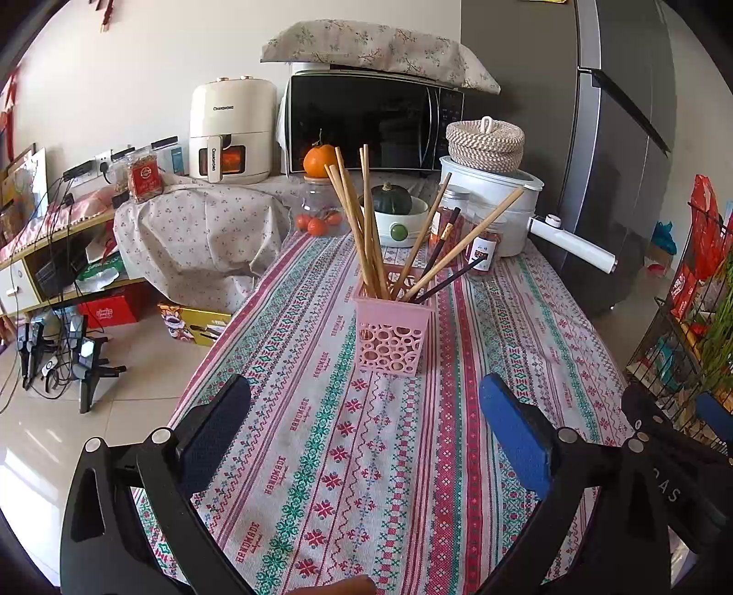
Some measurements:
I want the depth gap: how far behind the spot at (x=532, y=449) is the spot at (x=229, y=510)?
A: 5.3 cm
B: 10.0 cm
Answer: B
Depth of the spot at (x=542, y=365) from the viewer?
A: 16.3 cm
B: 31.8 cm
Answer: B
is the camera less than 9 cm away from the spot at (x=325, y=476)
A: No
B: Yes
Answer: A
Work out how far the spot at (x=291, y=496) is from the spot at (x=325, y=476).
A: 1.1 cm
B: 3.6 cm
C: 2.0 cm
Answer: B
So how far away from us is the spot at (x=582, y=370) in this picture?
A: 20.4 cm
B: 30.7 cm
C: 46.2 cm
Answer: B
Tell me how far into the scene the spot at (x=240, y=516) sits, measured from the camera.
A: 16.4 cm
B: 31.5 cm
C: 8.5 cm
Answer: A
